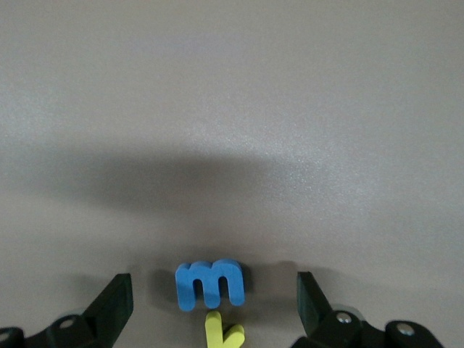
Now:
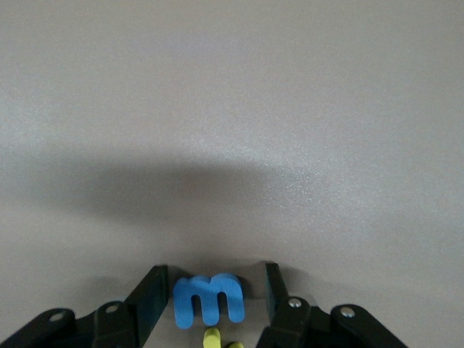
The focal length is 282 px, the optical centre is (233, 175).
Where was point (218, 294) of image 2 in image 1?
[219, 279]
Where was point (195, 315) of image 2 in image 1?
[197, 298]
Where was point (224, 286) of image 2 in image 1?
[225, 271]
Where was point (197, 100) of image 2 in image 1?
[199, 90]
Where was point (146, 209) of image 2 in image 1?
[150, 197]
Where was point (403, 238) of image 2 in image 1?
[401, 225]
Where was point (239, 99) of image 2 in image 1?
[240, 89]
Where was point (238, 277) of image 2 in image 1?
[238, 262]
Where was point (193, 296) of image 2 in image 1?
[195, 280]
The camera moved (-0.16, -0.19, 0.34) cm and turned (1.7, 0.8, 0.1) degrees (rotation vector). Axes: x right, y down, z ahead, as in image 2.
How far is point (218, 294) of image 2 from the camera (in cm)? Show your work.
Match in image 1: (219, 279)
Lens distortion: small
Without the rotation = (219, 279) rotated by (-1.7, -0.8, -0.1) degrees = (215, 289)
Shift in y = 289 - 294 = -5 px, too small to triangulate
Depth by eye: about 15.0 cm
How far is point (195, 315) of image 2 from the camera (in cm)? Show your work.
Match in image 1: (197, 298)
Lens distortion: small
Without the rotation = (197, 298) rotated by (-1.7, -0.8, -0.1) degrees = (193, 308)
Shift in y = 308 - 315 = -7 px, too small to triangulate
Depth by eye: about 15.0 cm
